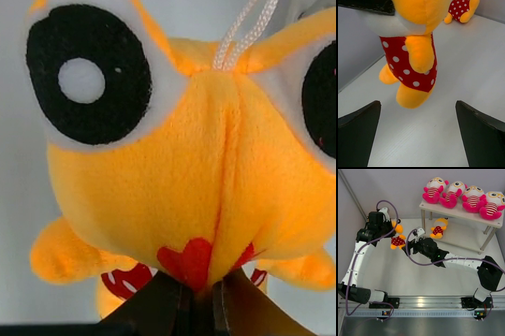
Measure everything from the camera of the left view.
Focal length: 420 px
Query: Give me the range from the camera to the toy seen at x=194, y=174. Answer in inches.
Result: 3.7
Query: Point x=288, y=186 or point x=10, y=308: which one is nearer the camera?
Result: point x=288, y=186
Query: Estimate the distance between the camera and point x=56, y=178. Answer in inches.
Result: 4.3
Query: Please compute the straight-line distance between point x=56, y=178 and the toy seen at x=194, y=174. Answer in inches.
Result: 1.5
Query: Does point x=169, y=239 fall at a range of less than 9.5 inches from the camera? Yes or no?
Result: yes
Query: How far into the scene is point x=176, y=51, counting from the camera in inches?
Result: 3.8
